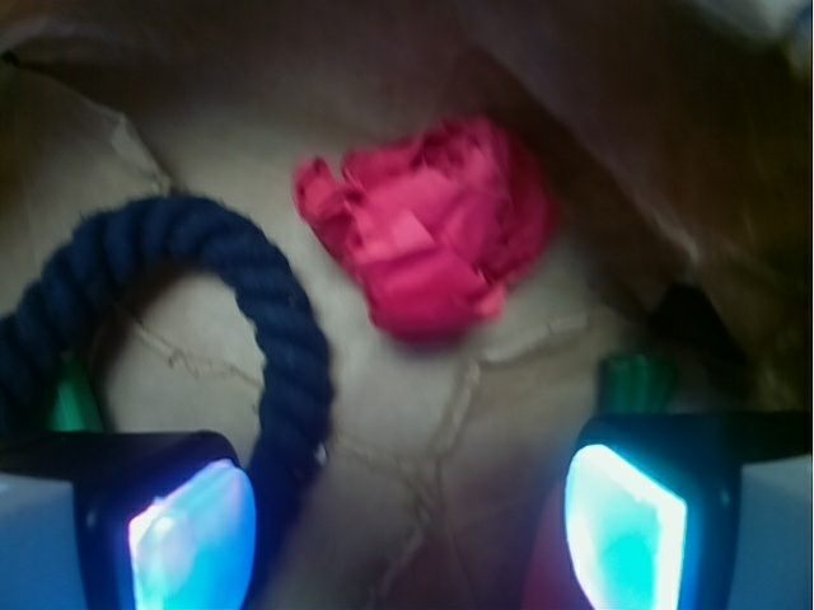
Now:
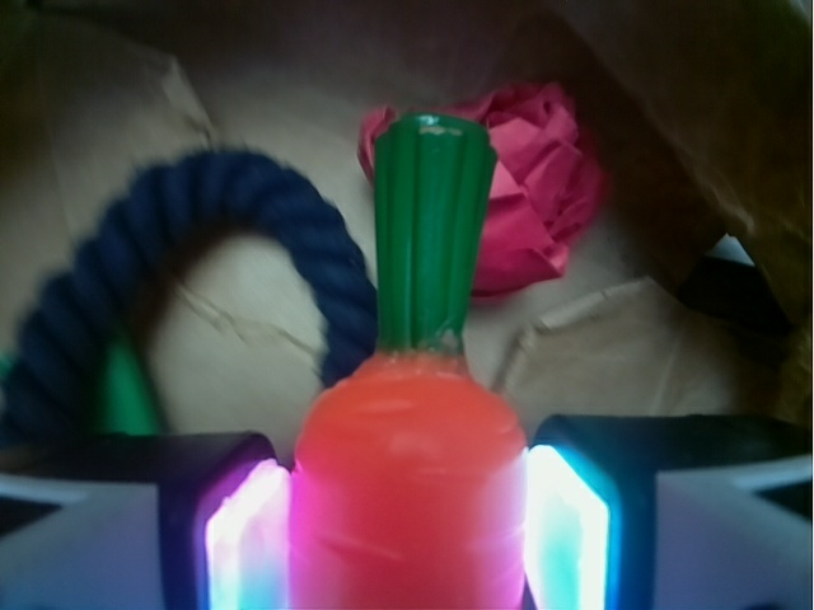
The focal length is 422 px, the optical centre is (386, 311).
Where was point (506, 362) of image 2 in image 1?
[460, 398]
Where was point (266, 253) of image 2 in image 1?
[217, 292]
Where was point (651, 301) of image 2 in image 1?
[615, 331]
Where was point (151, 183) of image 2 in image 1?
[94, 229]
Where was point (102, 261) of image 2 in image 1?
[48, 305]
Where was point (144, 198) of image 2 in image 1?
[88, 245]
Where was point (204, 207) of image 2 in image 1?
[146, 251]
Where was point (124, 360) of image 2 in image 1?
[74, 396]
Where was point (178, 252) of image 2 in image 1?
[135, 292]
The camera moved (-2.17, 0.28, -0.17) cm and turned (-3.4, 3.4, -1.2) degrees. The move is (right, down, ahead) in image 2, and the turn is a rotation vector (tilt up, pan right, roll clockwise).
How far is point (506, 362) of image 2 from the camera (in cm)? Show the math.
Match in image 1: (460, 398)
Lens distortion: small
With the camera's turn undone = (460, 398) rotated by (3.4, -3.4, 1.2) degrees = (432, 373)
Disparity in x = 432 − 506 = -74 px
Pixels from centre = 432 − 386 = 46 px
Depth = (focal length × move right − pixels from centre × move ahead) ÷ disparity = (422 × (-2.17) − 46 × (-0.17)) ÷ (-74) = (-915.74 − (-7.82)) ÷ (-74) = -907.92 ÷ (-74) = 12.3 cm
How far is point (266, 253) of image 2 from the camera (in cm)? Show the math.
Match in image 1: (217, 292)
Lens distortion: small
With the camera's turn undone = (217, 292) rotated by (3.4, -3.4, 1.2) degrees = (187, 262)
Disparity in x = 187 − 266 = -79 px
Pixels from centre = 187 − 386 = -199 px
Depth = (focal length × move right − pixels from centre × move ahead) ÷ disparity = (422 × (-2.17) − (-199) × (-0.17)) ÷ (-79) = (-915.74 − 33.83) ÷ (-79) = -949.57 ÷ (-79) = 12.0 cm
